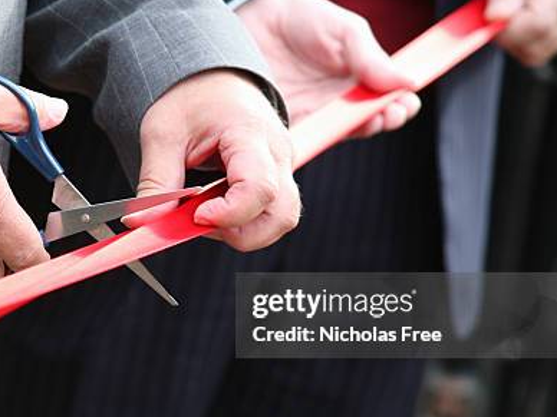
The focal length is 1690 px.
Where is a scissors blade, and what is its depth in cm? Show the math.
Position in the image: (105, 212)
Edges: (43, 229), (201, 188)
Apparent size = sqrt((201 - 43)^2 + (229 - 188)^2) = 163 px
True size: about 10.5 cm
Depth = focal length * true size / apparent size = 1690 * 10.5 / 163 = 108.9 cm
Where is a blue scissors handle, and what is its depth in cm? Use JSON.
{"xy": [29, 136], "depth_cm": 106.9}
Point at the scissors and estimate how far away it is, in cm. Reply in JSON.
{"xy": [72, 197], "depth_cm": 111.4}
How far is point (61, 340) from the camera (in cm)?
160.6
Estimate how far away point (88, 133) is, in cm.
143.2
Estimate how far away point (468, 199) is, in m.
1.63
